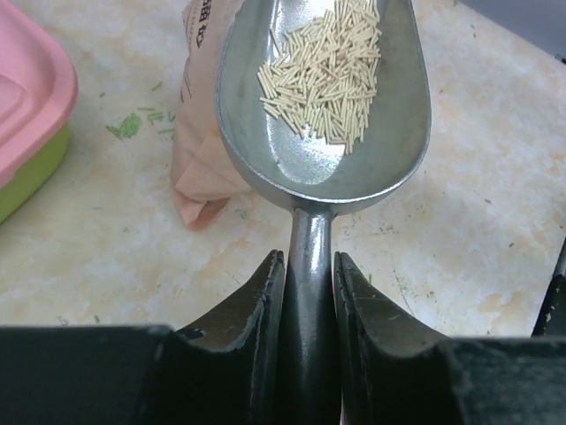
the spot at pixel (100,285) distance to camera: 29.7cm.
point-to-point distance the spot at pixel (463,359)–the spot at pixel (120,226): 32.3cm.
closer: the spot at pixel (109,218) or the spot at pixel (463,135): The spot at pixel (109,218).
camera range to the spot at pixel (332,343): 11.2cm.
